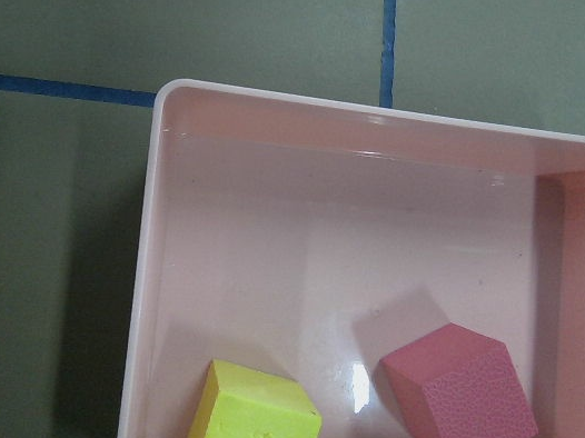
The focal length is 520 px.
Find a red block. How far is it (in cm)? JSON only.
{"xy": [456, 387], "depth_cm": 31.7}
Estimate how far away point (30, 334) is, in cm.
32.9
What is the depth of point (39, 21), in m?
0.343
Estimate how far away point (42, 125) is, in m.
0.338
